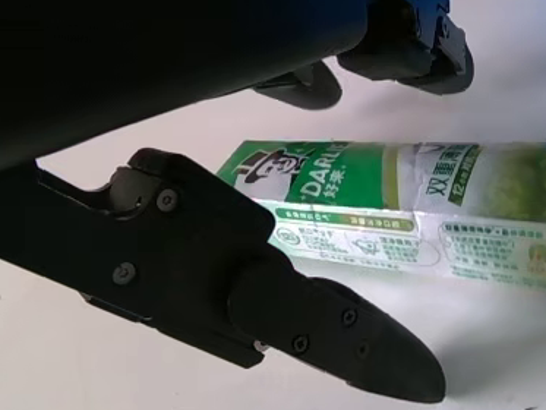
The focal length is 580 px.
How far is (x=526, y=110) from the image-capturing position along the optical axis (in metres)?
0.205

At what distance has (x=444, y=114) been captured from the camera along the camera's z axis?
223 millimetres

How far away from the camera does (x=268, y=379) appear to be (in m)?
0.186

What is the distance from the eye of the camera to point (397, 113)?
236mm

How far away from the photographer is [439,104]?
0.748 ft

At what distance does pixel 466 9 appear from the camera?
25.4 cm

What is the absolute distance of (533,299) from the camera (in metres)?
0.160

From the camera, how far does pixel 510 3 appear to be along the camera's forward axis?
0.244m

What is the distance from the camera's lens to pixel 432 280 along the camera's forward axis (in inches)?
6.97
